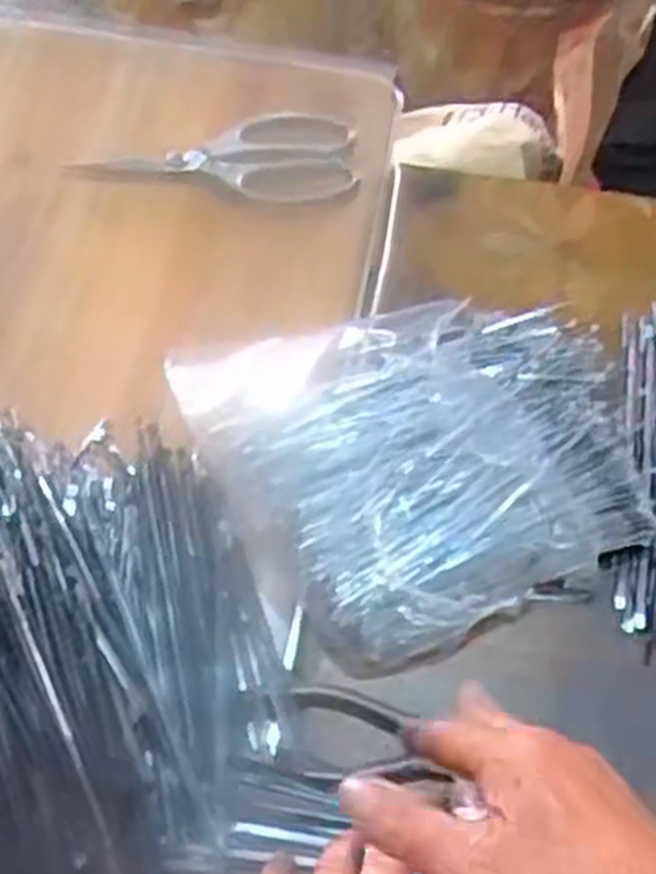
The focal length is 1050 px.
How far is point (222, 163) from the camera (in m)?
0.723
